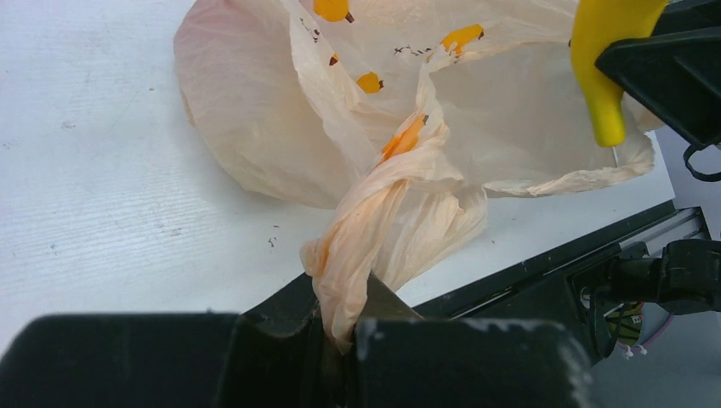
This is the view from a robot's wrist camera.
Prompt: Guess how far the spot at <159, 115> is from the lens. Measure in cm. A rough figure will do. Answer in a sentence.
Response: The range from the camera to the spot at <159, 115> is 33 cm.

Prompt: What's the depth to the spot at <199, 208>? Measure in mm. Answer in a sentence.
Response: The spot at <199, 208> has a depth from the camera of 329 mm.

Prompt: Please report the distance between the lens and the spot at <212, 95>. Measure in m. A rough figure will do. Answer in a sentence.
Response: The estimated depth of the spot at <212, 95> from the camera is 0.29 m.

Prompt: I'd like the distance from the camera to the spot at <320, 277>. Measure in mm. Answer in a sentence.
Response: The distance from the camera to the spot at <320, 277> is 94 mm.

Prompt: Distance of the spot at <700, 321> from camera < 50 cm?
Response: No.

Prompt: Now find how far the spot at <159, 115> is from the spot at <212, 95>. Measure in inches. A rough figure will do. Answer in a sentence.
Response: A straight line from the spot at <212, 95> to the spot at <159, 115> would be 3 in long.

